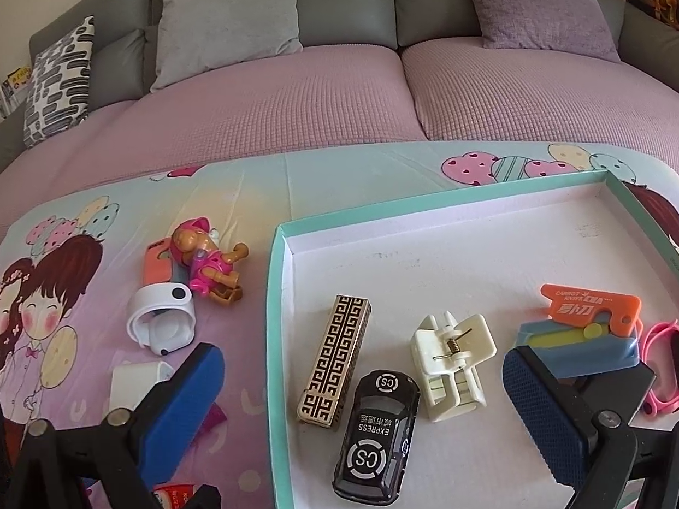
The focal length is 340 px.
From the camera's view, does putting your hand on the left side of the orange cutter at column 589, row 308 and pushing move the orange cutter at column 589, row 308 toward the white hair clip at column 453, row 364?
no

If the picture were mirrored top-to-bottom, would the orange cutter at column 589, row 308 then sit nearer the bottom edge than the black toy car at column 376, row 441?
yes

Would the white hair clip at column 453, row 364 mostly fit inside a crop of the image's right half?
yes

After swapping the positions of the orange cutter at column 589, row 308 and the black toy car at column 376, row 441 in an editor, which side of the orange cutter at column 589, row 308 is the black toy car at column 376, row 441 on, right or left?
right

